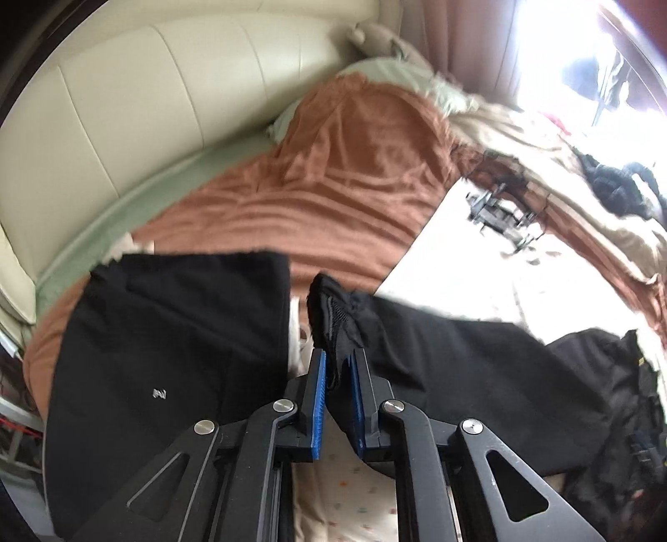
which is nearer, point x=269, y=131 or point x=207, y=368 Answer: point x=207, y=368
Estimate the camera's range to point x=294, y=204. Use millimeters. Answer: roughly 383 mm
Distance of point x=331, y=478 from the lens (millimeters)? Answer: roughly 168 mm
